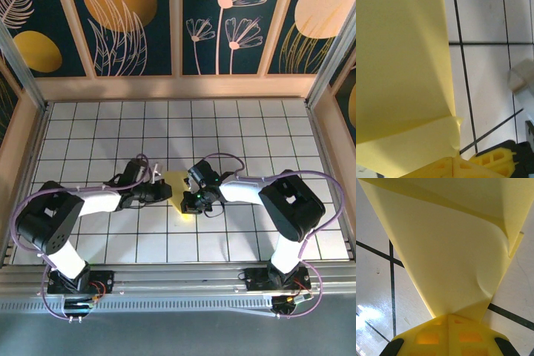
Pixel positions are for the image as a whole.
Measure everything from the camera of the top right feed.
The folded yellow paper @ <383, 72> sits 7 centimetres from the gripper's fingertips.
